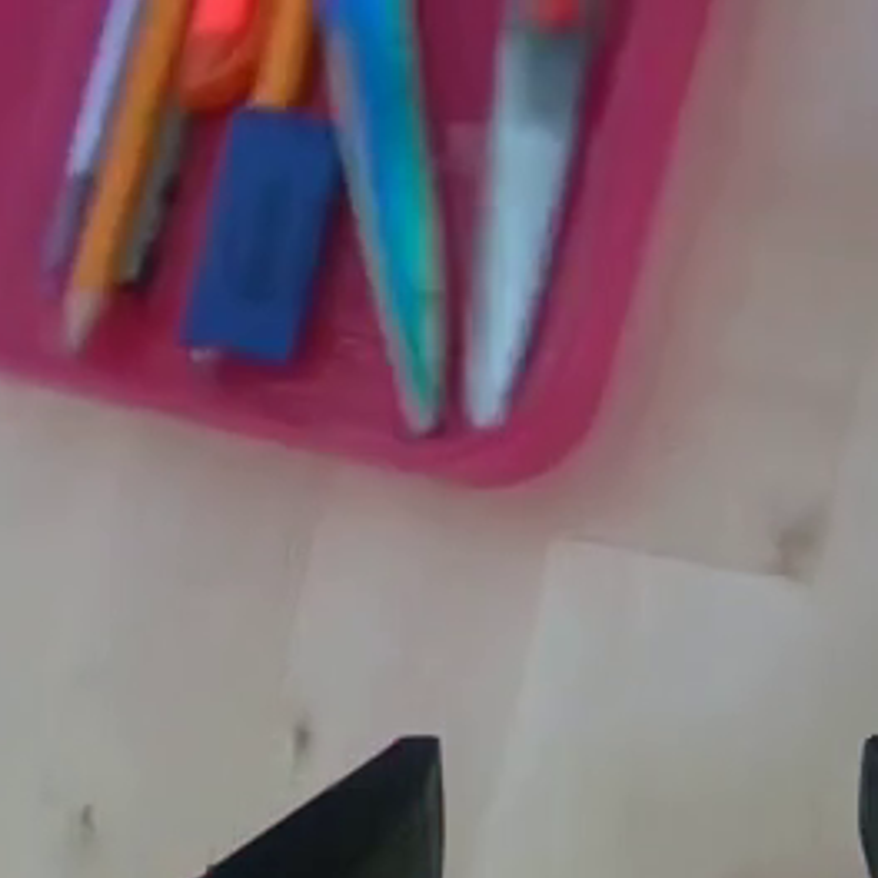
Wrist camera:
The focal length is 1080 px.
Give an estimate of the overall length of the blue eraser at pixel (x=274, y=187). Roughly is fine. roughly 48 mm
To grasp the blue eraser at pixel (x=274, y=187), what opening width is needed? Roughly is fine. roughly 24 mm
Tell me the distance from the viewpoint to the blue eraser at pixel (x=274, y=187). Roughly is fine. roughly 205 mm
